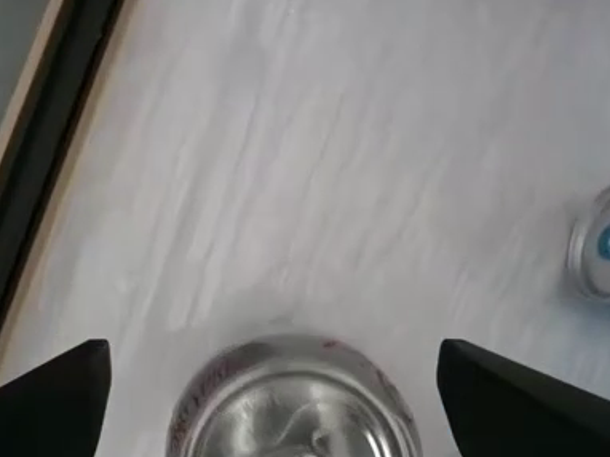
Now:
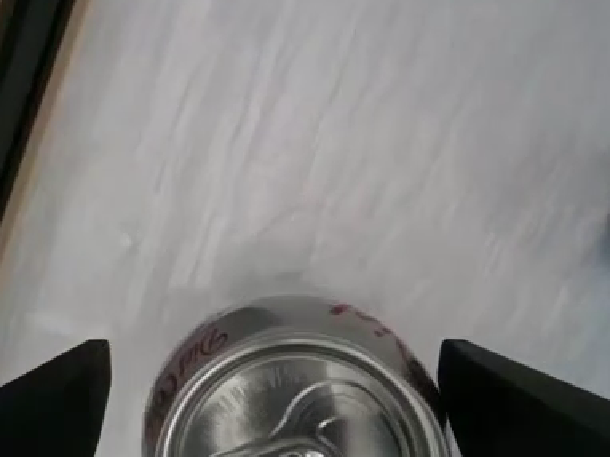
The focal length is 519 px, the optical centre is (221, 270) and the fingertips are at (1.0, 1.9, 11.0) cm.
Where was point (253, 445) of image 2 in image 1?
[260, 452]
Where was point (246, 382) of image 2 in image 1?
[256, 401]
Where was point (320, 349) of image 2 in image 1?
[315, 375]
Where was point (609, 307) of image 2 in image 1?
[570, 343]
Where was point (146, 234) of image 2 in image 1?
[149, 280]
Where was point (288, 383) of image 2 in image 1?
[289, 402]
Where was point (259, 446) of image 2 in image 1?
[265, 453]
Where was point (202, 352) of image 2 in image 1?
[219, 376]
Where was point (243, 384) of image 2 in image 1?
[253, 402]
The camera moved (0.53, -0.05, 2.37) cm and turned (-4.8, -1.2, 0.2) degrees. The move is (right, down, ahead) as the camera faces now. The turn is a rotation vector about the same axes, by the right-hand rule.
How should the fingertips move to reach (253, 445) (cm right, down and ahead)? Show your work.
Same point in image 1: (260, 452)
Lens distortion: small
With the camera's turn undone = (260, 452) rotated by (4.8, 1.2, -0.2) degrees = (270, 405)
Parallax in y = 405 − 445 = -40 px
Pixels from centre = 405 − 270 = 135 px
Depth = (focal length × move down − pixels from centre × move ahead) / parallax = (519 × (-0.05) − 135 × 2.37) / (-40) = (-25.95 − 319.95) / (-40) = -345.9 / (-40) = 8.6 cm
Right of the camera = (x − centre x) × depth / focal length = (253 − 221) × 8.6 / 519 = 0.5 cm
Down from the camera = (y − centre y) × depth / focal length = (445 − 270) × 8.6 / 519 = 2.9 cm
From the fingertips = (right, down, depth) − fingertips = (0.5, 2.9, 8.6) − (1.0, 1.9, 11.0) = (-0.5, 1.0, -2.4) cm
Would the fingertips close on that exact spot? maybe
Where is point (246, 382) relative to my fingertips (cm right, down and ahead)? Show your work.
Same point in image 1: (256, 401)
Lens distortion: small
With the camera's turn undone = (256, 401) rotated by (4.8, 1.2, -0.2) degrees = (267, 356)
Parallax in y = 356 − 382 = -26 px
Pixels from centre = 356 − 270 = 86 px
Depth = (focal length × move down − pixels from centre × move ahead) / parallax = (519 × (-0.05) − 86 × 2.37) / (-26) = (-25.95 − 203.82) / (-26) = -229.77 / (-26) = 8.8 cm
Right of the camera = (x − centre x) × depth / focal length = (246 − 221) × 8.8 / 519 = 0.4 cm
Down from the camera = (y − centre y) × depth / focal length = (382 − 270) × 8.8 / 519 = 1.9 cm
From the fingertips = (right, down, depth) − fingertips = (0.4, 1.9, 8.8) − (1.0, 1.9, 11.0) = (-0.6, 0.0, -2.2) cm
Would the fingertips close on that exact spot? yes
